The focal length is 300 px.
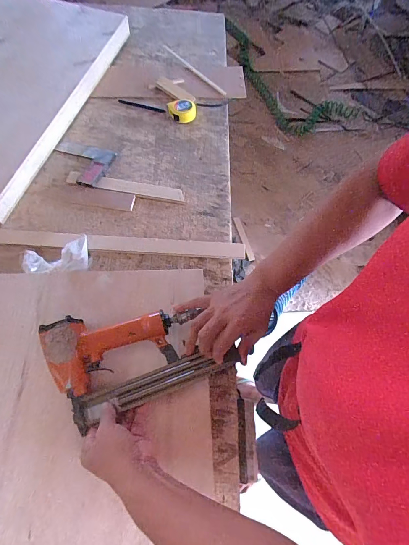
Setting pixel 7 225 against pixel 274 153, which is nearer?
pixel 7 225

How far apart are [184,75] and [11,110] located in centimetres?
57.7

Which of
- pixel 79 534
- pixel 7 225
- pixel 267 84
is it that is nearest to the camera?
pixel 79 534

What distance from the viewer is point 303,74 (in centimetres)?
191.8

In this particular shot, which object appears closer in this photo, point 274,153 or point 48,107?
point 48,107

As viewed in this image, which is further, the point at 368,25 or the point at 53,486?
the point at 368,25

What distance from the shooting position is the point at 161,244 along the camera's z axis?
0.645 metres

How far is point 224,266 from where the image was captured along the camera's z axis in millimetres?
638

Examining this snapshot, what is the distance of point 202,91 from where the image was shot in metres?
0.856

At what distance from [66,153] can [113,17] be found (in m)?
0.459

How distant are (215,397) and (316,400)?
7.99 inches

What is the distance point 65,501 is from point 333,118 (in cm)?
231.4

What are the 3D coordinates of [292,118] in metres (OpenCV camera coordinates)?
(0.569, -0.995, 1.949)

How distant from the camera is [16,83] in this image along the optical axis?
2.985 ft

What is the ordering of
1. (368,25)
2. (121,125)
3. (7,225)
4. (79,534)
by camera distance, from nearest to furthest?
(79,534)
(7,225)
(121,125)
(368,25)

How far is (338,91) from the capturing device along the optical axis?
1.993 m

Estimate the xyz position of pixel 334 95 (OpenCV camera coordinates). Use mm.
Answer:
(861, -1166, 1991)

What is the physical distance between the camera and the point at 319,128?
200.2cm

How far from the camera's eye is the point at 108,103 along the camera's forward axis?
812mm

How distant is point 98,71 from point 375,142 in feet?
5.666

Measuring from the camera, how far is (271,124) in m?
1.905

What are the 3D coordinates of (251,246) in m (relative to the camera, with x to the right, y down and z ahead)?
(0.242, -0.136, 1.560)

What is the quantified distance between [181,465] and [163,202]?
0.515 meters
